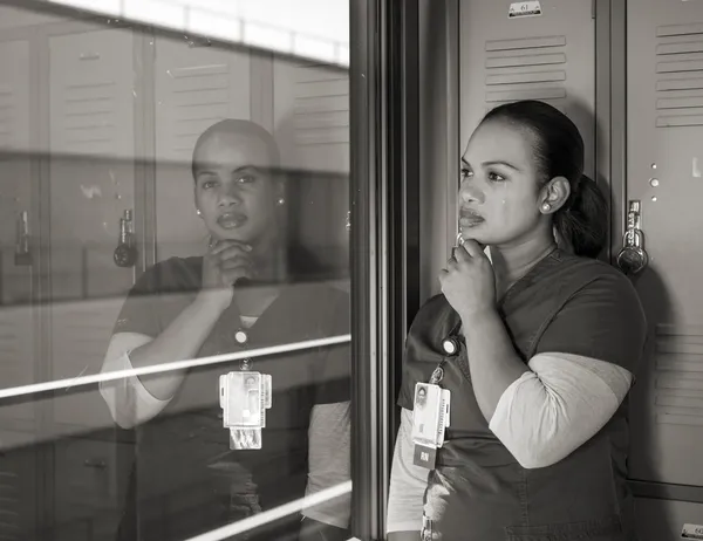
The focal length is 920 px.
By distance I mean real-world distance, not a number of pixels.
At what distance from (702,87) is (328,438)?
3.77 ft

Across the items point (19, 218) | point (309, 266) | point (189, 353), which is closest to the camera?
point (19, 218)

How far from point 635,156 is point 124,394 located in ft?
4.14

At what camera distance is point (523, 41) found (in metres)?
2.22

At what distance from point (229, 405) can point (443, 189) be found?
0.83 metres

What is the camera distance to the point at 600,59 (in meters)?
2.13

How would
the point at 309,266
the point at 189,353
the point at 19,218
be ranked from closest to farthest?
the point at 19,218 < the point at 189,353 < the point at 309,266

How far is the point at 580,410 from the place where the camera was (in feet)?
5.32

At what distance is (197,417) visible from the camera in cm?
175

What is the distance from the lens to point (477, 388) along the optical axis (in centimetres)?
168

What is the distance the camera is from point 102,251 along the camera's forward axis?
149 centimetres

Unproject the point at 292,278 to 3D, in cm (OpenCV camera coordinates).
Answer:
(-13, 2, 199)

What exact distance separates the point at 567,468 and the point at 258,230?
769mm

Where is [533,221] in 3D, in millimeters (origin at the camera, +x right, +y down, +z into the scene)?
(367, -98, 1852)

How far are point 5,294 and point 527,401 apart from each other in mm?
884

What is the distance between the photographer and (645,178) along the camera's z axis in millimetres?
2102

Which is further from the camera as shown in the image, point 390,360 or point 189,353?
point 390,360

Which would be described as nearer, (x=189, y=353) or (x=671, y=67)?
(x=189, y=353)

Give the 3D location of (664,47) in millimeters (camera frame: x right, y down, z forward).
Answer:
(706, -503, 2068)

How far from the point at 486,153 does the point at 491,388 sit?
493 millimetres

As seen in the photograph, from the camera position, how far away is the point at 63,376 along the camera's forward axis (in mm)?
1435

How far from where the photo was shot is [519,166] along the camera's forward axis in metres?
1.83

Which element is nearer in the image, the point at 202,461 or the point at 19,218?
the point at 19,218
